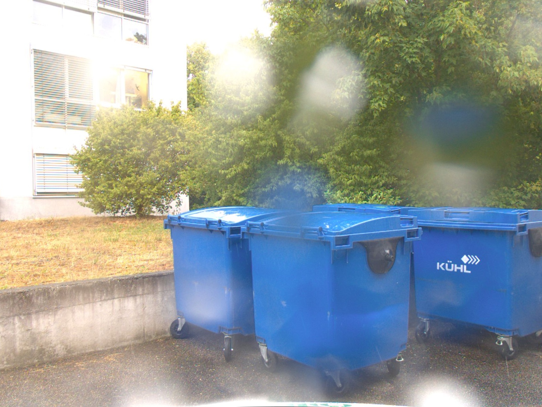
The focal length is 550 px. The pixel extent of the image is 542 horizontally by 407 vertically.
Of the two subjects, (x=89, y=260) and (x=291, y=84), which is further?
(x=291, y=84)

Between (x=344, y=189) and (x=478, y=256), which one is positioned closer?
(x=478, y=256)

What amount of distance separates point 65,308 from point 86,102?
14.6 m

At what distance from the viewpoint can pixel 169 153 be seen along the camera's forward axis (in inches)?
577

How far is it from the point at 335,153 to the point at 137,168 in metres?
7.36

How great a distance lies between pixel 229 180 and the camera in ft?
37.4

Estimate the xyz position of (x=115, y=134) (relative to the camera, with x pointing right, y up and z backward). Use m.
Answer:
(-4.05, 1.72, -14.30)

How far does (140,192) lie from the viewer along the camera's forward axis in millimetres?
14651

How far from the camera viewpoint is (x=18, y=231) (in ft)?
40.5

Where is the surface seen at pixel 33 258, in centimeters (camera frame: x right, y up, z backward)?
(-339, -74, -787)

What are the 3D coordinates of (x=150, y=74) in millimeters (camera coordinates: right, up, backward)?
(-4440, 4538, -20236)

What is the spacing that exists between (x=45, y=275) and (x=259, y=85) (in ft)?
19.5

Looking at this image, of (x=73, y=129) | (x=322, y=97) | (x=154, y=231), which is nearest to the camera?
(x=322, y=97)

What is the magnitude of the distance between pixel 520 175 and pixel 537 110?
1.29 meters

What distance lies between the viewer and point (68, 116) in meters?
18.0

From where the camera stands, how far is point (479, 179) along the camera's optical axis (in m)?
10.6

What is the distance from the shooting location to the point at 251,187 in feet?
34.9

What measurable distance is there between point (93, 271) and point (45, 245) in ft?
11.5

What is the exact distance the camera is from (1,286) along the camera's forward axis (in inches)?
218

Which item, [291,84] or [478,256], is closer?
[478,256]

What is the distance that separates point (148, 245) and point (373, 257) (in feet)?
18.4

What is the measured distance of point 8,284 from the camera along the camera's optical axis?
18.7ft

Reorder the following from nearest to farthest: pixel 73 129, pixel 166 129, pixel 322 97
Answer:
pixel 322 97 < pixel 166 129 < pixel 73 129
